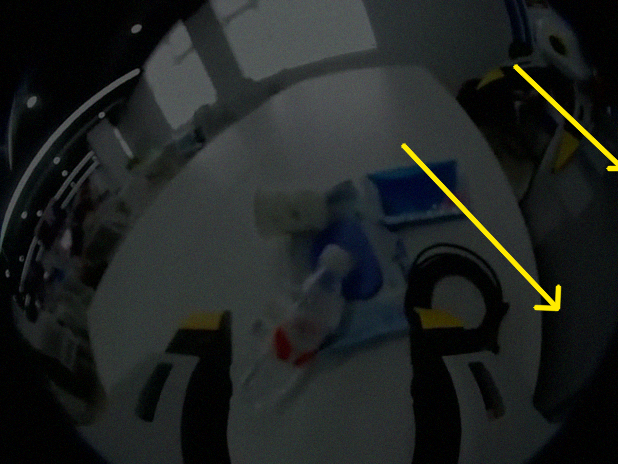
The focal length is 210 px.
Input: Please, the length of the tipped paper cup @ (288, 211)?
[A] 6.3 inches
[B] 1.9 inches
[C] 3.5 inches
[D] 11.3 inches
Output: C
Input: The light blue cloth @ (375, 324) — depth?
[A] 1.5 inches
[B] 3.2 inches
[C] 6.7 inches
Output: C
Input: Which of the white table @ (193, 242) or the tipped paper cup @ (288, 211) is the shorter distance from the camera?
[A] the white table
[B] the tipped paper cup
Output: B
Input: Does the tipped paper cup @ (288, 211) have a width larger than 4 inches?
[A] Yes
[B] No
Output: B
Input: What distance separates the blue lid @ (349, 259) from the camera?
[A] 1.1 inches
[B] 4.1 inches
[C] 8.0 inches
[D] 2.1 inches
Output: C
